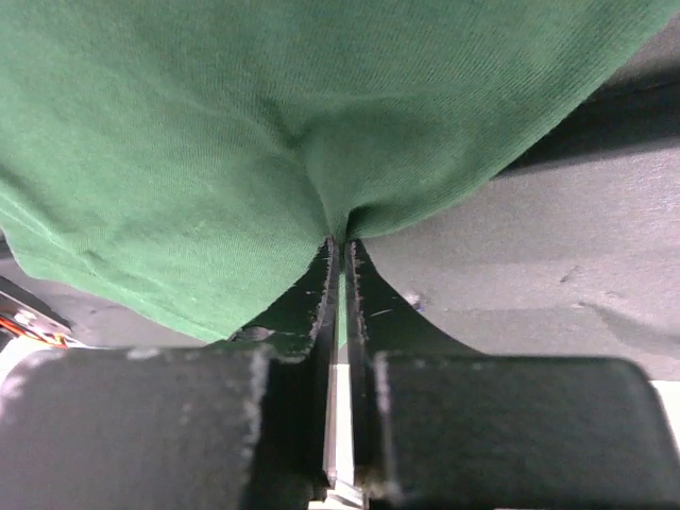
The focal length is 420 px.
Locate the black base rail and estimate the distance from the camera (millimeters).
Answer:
(627,119), 107 millimeters

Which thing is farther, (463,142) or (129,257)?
(129,257)

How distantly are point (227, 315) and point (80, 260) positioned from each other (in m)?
0.094

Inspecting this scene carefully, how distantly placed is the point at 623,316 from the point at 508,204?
0.060 meters

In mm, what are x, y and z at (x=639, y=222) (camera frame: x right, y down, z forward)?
(79, -8, 112)

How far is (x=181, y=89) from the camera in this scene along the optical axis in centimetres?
13.9

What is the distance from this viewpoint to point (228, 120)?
143 mm

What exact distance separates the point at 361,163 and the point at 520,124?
4.8 cm

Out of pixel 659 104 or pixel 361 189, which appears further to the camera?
pixel 361 189

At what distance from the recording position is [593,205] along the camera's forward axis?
112mm

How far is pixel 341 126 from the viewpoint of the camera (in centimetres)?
13.3

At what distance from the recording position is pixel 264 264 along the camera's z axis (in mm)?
188

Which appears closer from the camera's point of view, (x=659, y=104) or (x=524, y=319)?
(x=659, y=104)

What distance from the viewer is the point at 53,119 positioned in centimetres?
16.6

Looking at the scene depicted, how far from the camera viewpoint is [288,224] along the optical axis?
0.166 metres

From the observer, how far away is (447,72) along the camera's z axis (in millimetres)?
111

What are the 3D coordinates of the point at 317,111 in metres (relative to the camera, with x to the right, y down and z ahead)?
(-0.008, -0.045, 0.132)

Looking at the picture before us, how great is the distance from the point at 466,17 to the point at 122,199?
0.165 metres
